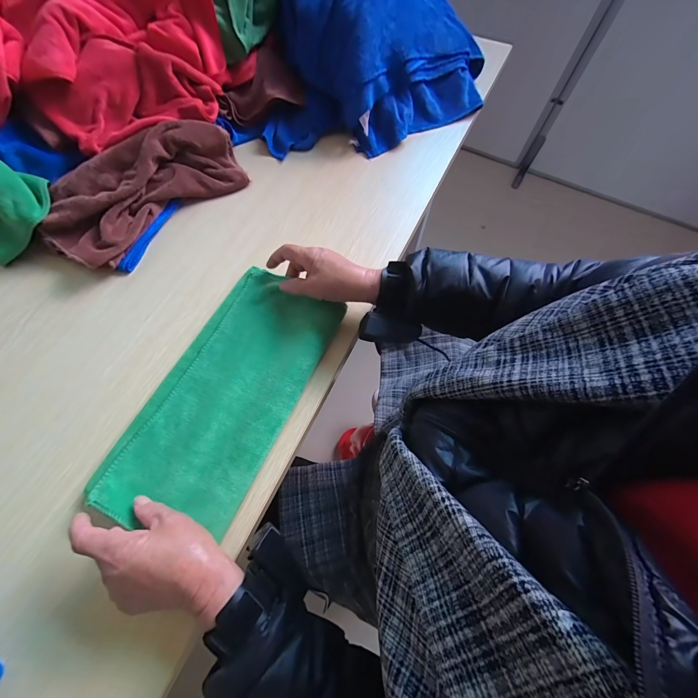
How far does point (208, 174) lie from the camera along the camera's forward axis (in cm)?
51.8

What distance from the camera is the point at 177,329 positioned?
425 millimetres

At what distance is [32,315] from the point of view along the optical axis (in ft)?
1.432

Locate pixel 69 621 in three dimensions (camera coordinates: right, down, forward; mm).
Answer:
(-269, 262, 300)

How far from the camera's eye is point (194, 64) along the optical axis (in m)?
0.535

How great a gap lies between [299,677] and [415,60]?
814mm

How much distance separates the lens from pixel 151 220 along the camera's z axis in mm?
481

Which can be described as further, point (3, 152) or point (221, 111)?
point (221, 111)

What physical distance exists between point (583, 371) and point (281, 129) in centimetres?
62.4

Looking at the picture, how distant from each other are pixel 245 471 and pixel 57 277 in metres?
0.413

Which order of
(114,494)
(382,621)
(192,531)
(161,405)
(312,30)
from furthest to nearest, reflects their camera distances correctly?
(312,30), (161,405), (114,494), (192,531), (382,621)

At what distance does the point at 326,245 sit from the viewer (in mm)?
484

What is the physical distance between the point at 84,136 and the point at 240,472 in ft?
1.754

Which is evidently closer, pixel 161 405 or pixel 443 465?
pixel 443 465

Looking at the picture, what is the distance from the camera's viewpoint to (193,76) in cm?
50.1

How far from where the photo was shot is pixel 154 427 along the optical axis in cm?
35.9

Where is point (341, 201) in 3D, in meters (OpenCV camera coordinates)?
(-0.012, -0.239, 0.505)

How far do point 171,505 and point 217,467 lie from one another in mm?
56

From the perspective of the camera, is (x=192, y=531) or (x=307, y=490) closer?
(x=192, y=531)

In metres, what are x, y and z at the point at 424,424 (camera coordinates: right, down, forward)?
(0.055, 0.055, 0.228)

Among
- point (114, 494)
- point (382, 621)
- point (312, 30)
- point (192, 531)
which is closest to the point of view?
point (382, 621)

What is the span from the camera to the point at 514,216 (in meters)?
1.765

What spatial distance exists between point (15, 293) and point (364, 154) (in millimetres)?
588
